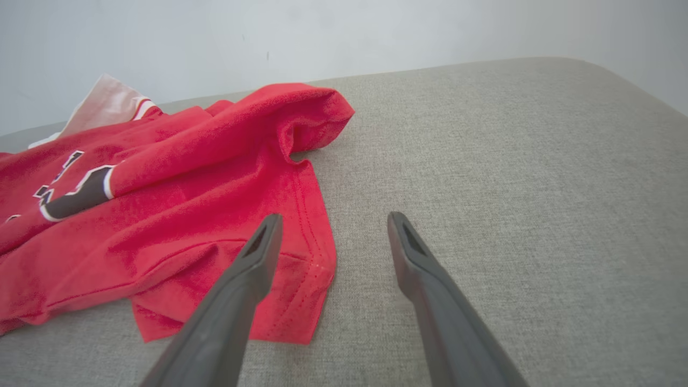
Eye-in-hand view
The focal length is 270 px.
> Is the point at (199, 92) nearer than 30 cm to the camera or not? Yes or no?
No.
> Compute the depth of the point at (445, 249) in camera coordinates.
14.6 cm.
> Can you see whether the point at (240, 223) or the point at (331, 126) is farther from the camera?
The point at (331, 126).
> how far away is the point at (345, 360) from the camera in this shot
11.8 cm.
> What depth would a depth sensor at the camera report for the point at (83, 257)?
13.6 cm.
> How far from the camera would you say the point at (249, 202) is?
17.0 cm.
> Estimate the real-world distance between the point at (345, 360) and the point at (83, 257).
14.9 cm.
